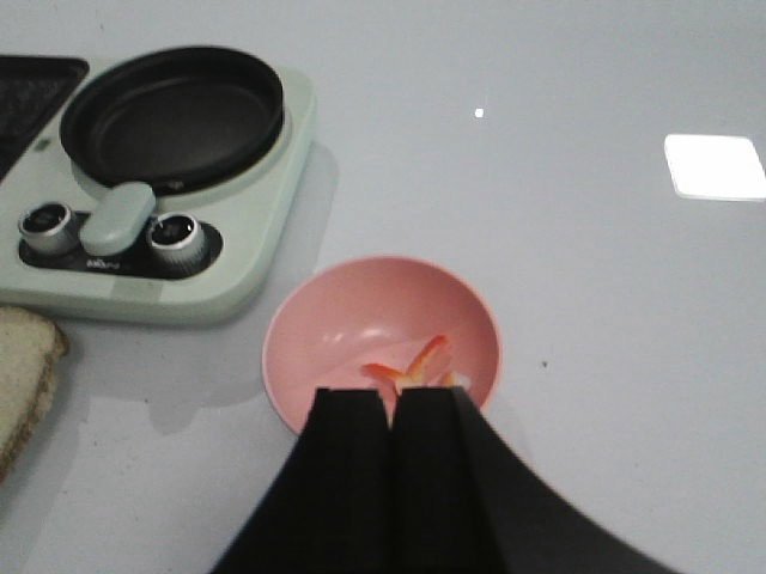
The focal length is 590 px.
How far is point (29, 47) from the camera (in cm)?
65.0
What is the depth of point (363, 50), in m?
0.624
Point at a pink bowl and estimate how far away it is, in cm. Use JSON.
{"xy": [371, 310], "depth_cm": 38.5}
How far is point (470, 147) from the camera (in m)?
0.523
